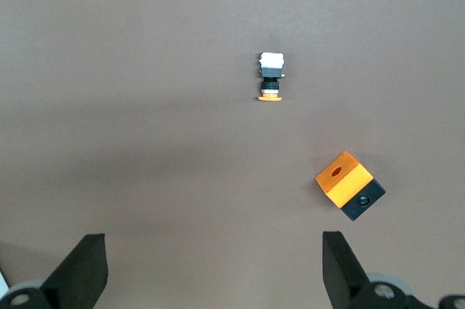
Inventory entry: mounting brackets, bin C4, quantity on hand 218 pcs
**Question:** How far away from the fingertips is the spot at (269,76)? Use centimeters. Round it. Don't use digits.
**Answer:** Forty-four centimetres.

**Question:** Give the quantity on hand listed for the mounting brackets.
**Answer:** 218 pcs

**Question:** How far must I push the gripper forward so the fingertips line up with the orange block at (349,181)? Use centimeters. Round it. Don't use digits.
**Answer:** Thirty-nine centimetres.

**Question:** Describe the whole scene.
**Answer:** A plain grey surface is seen with two dark gripper fingers reaching in from the bottom edge. An orange and black block lies tilted on the right, and a small part with white, black and orange-yellow sections is near the top. The rest of the surface is mostly empty, with soft shadows on it.

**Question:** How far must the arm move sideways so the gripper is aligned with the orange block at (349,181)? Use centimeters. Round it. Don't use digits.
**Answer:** Right eighteen centimetres.

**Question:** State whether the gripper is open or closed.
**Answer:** It is open.

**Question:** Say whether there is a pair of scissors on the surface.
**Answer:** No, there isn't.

